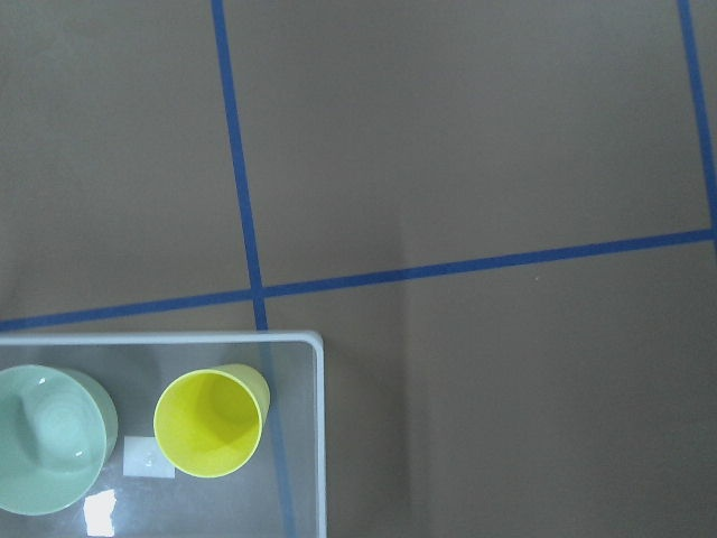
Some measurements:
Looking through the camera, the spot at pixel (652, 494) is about 0.447 meters away.
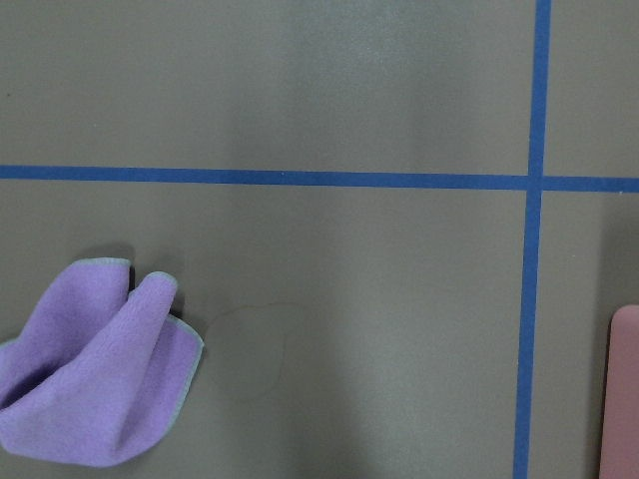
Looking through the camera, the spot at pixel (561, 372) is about 0.316 meters away.
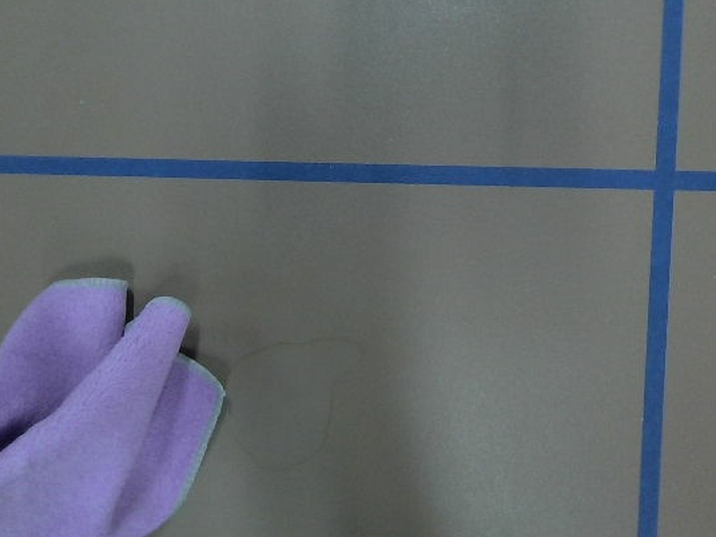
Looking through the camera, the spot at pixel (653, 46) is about 0.304 meters away.
